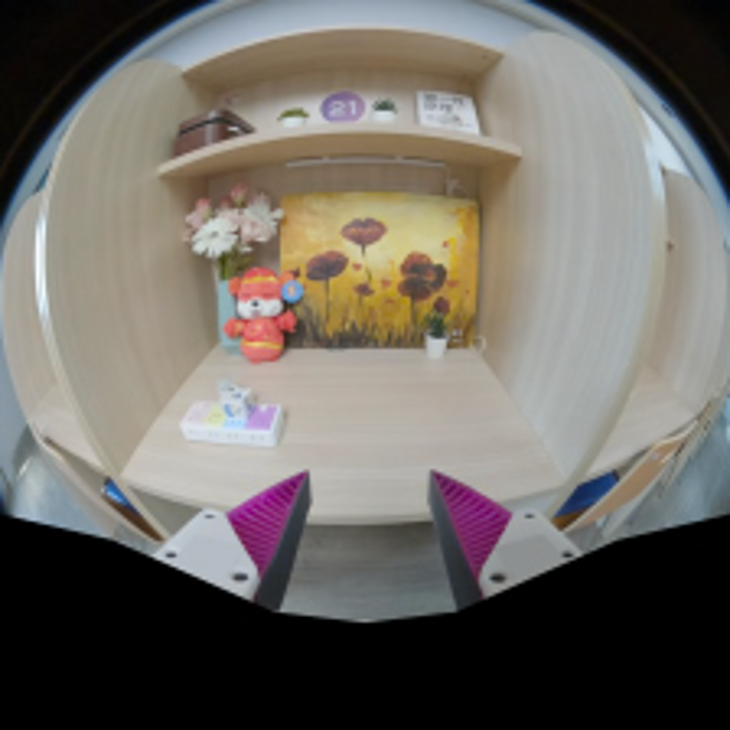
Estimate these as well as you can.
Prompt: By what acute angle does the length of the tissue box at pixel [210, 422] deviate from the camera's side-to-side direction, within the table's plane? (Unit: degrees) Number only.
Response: 1

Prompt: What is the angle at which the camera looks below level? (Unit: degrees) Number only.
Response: 30

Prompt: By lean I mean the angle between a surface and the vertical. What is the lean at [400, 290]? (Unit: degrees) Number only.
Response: 10

